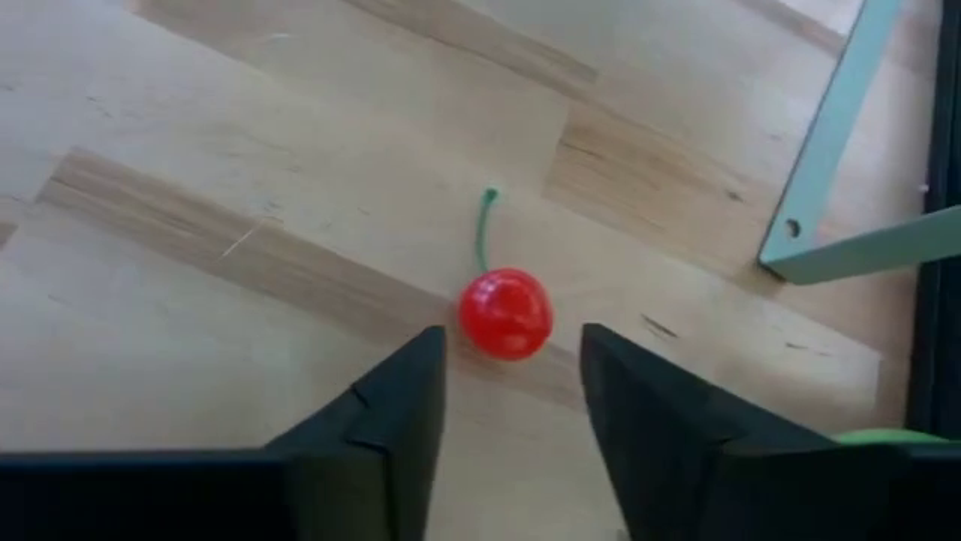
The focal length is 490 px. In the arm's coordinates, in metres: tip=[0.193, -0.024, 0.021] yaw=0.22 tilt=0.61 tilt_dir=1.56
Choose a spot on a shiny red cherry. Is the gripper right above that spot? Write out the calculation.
Shiny red cherry: at (505, 313)
Going straight down, the gripper lands at: (504, 358)
Offset right in the picture ≈ -0.001 m
Offset up in the picture ≈ 0.011 m
Picture right, in the arm's axes = (cos(yaw), sin(yaw)) = (cos(0.22), sin(0.22)) = (0.976, 0.218)
Picture up, in the arm's axes = (-sin(yaw), cos(yaw)) = (-0.218, 0.976)
Move = offset right × picture right + offset up × picture up = -0.001 × (0.976, 0.218) + 0.011 × (-0.218, 0.976) = (-0.003, 0.011) m
Goal = tip + move = (0.193, -0.024) + (-0.003, 0.011) = (0.190, -0.013) m
Length of the move = √((-0.003)² + 0.011²) = 0.011 m
Lined up (within 0.02 m)? 0.011 < 0.02, so yes
